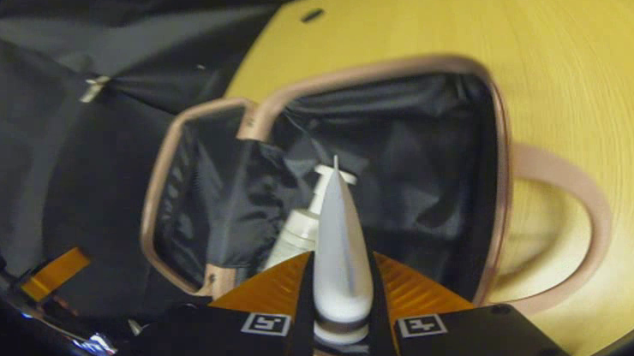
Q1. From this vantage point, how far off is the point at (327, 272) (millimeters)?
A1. 100 mm.

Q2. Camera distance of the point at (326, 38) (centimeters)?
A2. Its depth is about 36.1 cm.

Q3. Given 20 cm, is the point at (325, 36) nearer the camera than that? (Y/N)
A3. N

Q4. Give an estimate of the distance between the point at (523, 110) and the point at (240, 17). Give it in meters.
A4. roughly 0.580 m

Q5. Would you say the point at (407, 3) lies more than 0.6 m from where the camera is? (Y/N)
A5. N

